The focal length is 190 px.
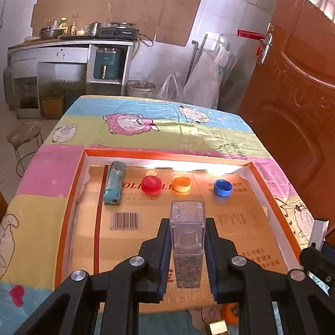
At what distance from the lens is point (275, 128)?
0.753m

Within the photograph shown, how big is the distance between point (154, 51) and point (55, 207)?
1.921 meters

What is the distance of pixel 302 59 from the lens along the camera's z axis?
55.3 centimetres

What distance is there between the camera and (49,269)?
0.166 meters

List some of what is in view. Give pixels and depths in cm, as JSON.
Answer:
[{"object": "orange-rimmed cardboard tray", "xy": [258, 207], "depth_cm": 28.9}, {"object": "red cap", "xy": [151, 184], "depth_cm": 27.7}, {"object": "orange cap", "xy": [182, 183], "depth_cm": 29.2}, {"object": "cartoon-sheep tablecloth", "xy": [140, 124], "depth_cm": 44.3}, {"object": "blue cap", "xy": [222, 187], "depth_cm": 30.1}, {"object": "teal lighter", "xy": [113, 185], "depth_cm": 25.9}]

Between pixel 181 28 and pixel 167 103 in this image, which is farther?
pixel 181 28

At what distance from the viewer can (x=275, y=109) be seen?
0.748 meters

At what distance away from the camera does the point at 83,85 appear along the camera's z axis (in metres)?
1.596

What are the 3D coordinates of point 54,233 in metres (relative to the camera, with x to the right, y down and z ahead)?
(-0.144, 0.080, 0.201)

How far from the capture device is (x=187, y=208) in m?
0.119

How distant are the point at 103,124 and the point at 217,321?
1.376 ft

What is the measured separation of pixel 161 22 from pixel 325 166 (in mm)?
1902

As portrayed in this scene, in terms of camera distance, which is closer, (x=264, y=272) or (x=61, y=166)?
(x=264, y=272)

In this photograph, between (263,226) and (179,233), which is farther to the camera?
(263,226)

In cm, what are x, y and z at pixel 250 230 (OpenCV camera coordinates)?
(12.0, 9.1, 25.3)

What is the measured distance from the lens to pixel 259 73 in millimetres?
853

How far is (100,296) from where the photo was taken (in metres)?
0.066

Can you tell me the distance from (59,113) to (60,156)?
62.54 inches
